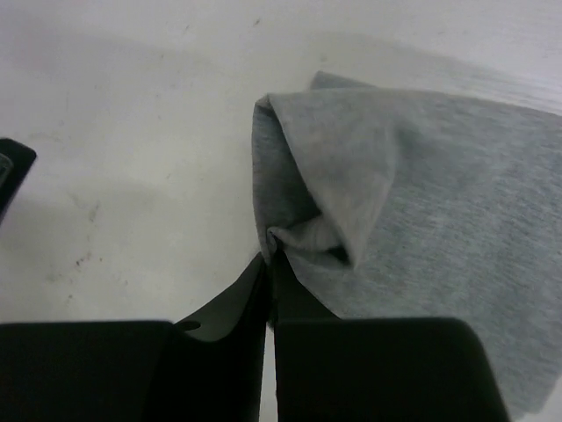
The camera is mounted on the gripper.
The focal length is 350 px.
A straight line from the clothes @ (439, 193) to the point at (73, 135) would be 28.9 centimetres long.
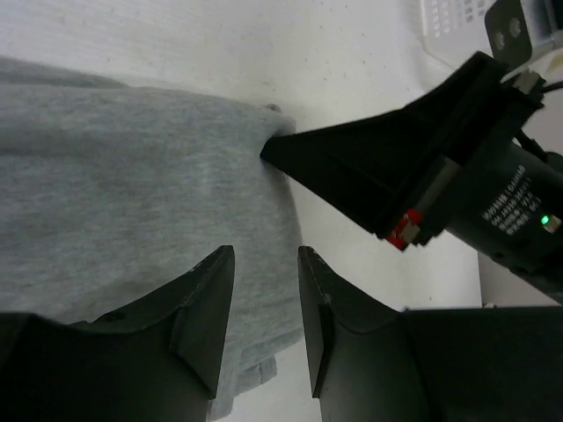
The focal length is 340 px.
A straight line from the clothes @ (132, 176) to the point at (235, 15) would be 14.5 centimetres long.
